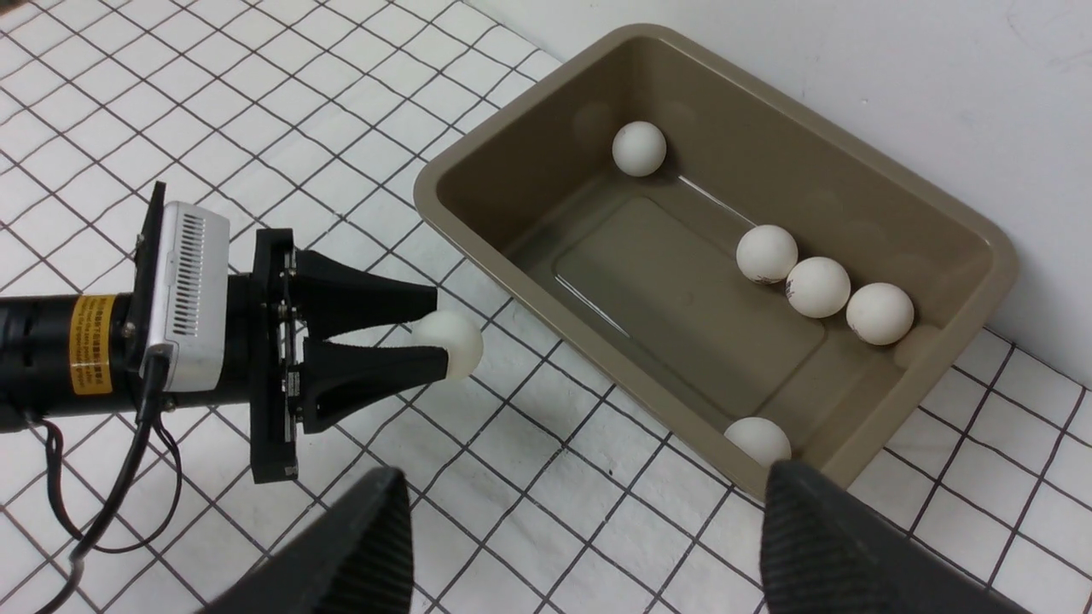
the ball seen at (816,284) z distance from camera (mm): 499
the ball seen at (816,284) est. width (mm): 40
